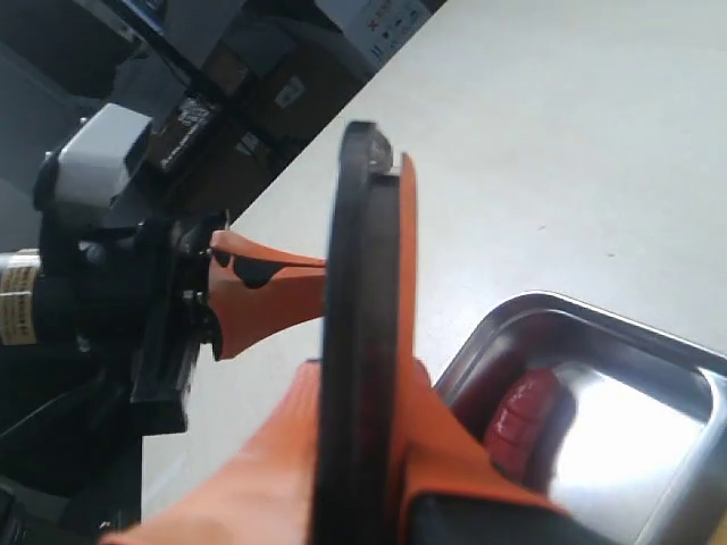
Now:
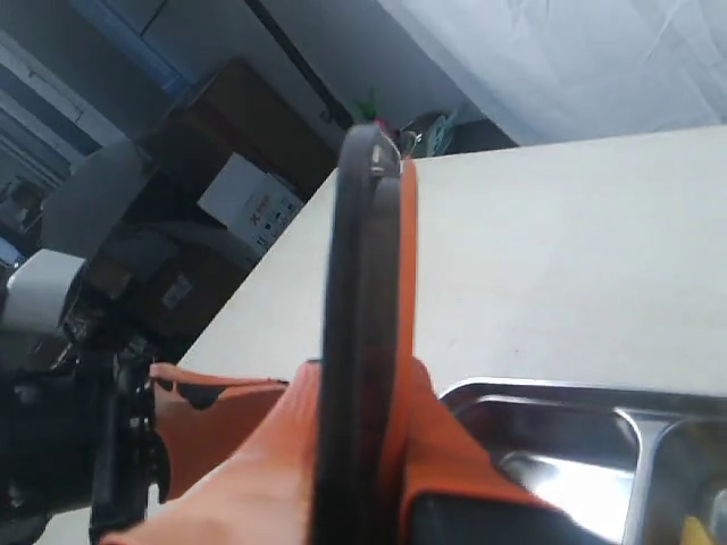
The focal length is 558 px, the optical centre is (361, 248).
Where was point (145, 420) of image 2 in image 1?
[199, 294]
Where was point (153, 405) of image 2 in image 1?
[207, 281]
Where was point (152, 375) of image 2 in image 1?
[212, 245]
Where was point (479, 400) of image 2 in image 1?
[547, 310]
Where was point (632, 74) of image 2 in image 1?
out of view
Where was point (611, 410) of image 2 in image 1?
[694, 366]
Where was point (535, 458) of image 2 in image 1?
[598, 375]
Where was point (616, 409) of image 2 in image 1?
[699, 367]
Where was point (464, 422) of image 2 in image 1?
[528, 328]
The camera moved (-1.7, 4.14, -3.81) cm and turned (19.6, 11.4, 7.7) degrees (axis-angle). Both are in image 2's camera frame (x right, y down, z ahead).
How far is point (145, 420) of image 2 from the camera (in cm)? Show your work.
In image 1: (199, 294)
Lens distortion: small
Without the rotation = (199, 294) rotated by (-19.6, -11.4, -7.7) degrees = (67, 549)
Disparity in y = 549 - 420 = 129 px
Pixels from centre = 549 - 248 = 301 px
Depth = (focal length * move down - pixels from centre * move ahead) / disparity = (558 * 4.14 - 301 * (-3.81)) / 129 = (2310.12 - (-1146.81)) / 129 = 3456.93 / 129 = 26.8 cm
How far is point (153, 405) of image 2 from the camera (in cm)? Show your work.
In image 1: (207, 281)
Lens distortion: small
Without the rotation = (207, 281) rotated by (-19.6, -11.4, -7.7) degrees = (77, 530)
Disparity in y = 530 - 405 = 125 px
Pixels from centre = 530 - 248 = 282 px
Depth = (focal length * move down - pixels from centre * move ahead) / disparity = (558 * 4.14 - 282 * (-3.81)) / 125 = (2310.12 - (-1074.42)) / 125 = 3384.54 / 125 = 27.1 cm
